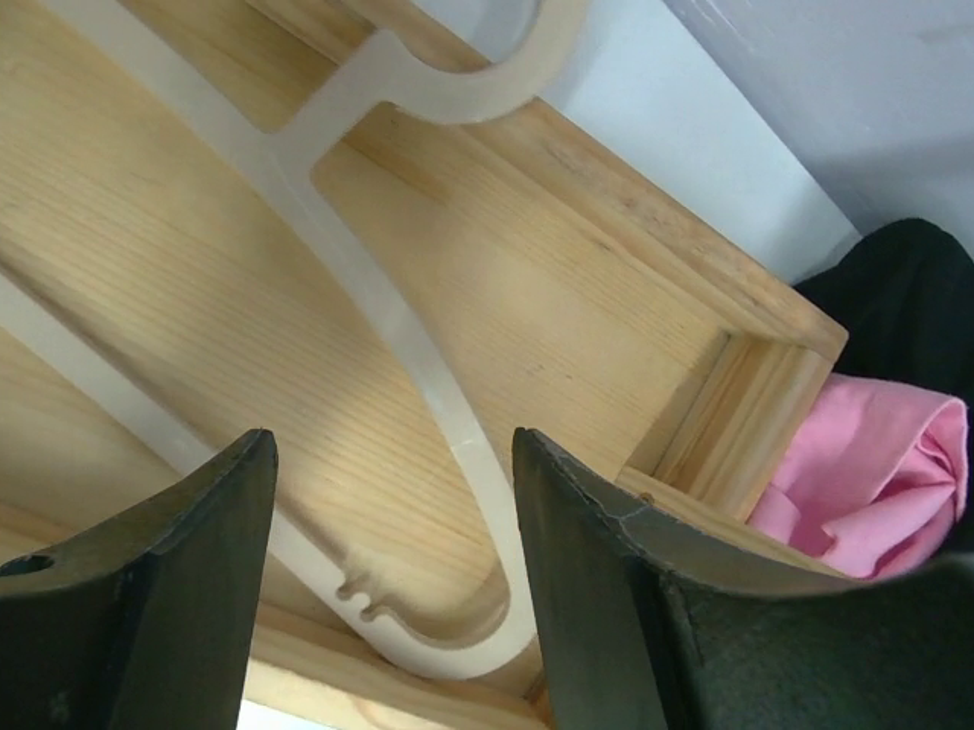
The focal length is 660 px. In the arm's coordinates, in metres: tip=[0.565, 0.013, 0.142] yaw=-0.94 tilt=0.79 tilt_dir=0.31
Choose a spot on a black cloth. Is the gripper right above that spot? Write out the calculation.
Black cloth: pixel (907, 292)
Spot straight below the gripper: (304, 367)
Gap right in the picture ≈ 0.262 m
Gap up in the picture ≈ 0.029 m
Picture right, in the arm's axes = (cos(yaw), sin(yaw)) = (cos(-0.94), sin(-0.94)) = (0.590, -0.808)
Picture up, in the arm's axes = (-sin(yaw), cos(yaw)) = (0.808, 0.590)
Move = gap right × picture right + gap up × picture up = 0.262 × (0.590, -0.808) + 0.029 × (0.808, 0.590) = (0.178, -0.195) m
New position = tip + move = (0.565, 0.013) + (0.178, -0.195) = (0.743, -0.182) m
Length of the move = √(0.178² + (-0.195)²) = 0.264 m
Lined up (within 0.02 m)? 0.264 ≥ 0.02, so no
